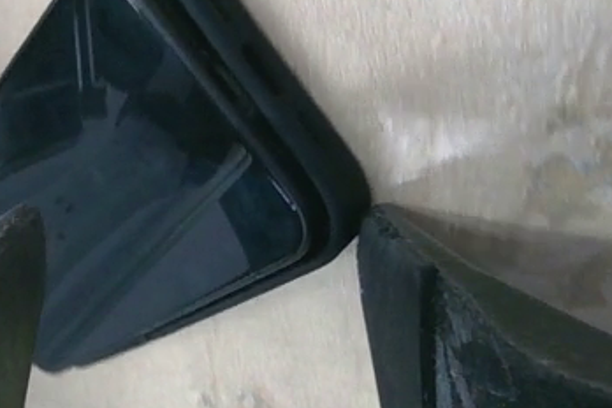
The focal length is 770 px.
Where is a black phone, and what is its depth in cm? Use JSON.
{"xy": [150, 131], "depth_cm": 16.2}
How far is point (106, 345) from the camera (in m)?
0.216
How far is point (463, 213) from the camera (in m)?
0.137
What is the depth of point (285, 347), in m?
0.189
